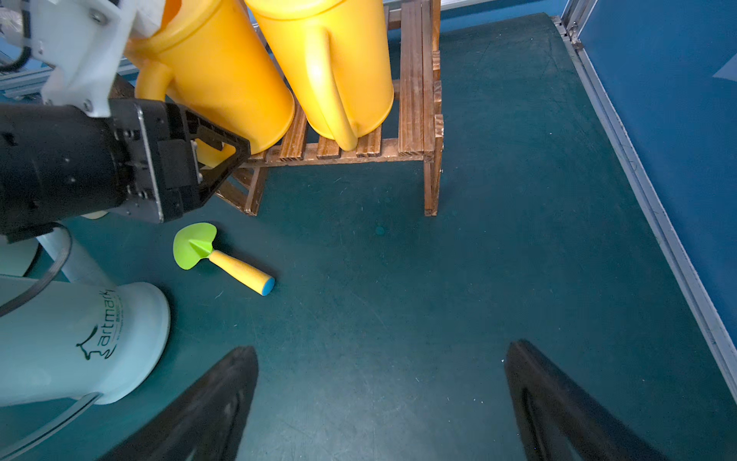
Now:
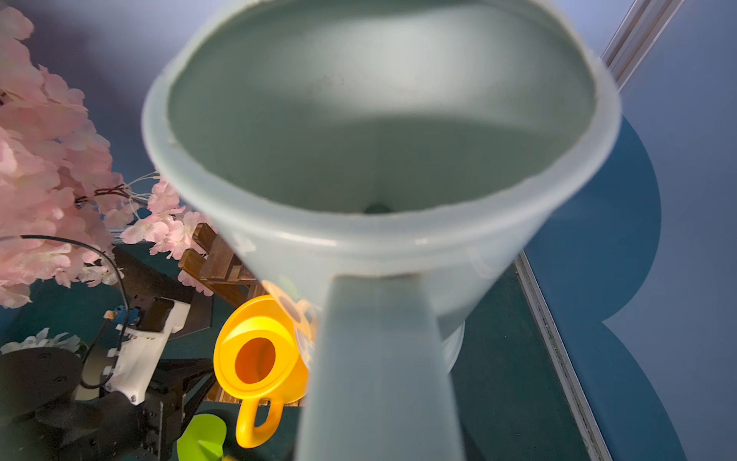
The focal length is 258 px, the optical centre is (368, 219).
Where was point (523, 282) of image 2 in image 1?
[580, 72]
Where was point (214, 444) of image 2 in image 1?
[204, 242]
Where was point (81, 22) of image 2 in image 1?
out of view
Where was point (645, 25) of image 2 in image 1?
out of view
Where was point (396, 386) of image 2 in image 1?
moved
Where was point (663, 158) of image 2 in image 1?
out of view
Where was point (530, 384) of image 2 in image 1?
[580, 179]
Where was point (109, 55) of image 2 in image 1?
out of view
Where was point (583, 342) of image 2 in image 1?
[667, 122]
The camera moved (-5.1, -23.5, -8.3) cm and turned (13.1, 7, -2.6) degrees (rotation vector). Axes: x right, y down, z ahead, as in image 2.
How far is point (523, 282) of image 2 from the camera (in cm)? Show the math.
Same point in image 1: (580, 72)
Lens distortion: small, but non-square pixels can throw off triangulation
Estimated depth ≈ 58.0 cm
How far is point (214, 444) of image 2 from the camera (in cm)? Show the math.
Same point in image 1: (204, 242)
Lens distortion: small, but non-square pixels can throw off triangulation
Estimated depth ≈ 42.2 cm
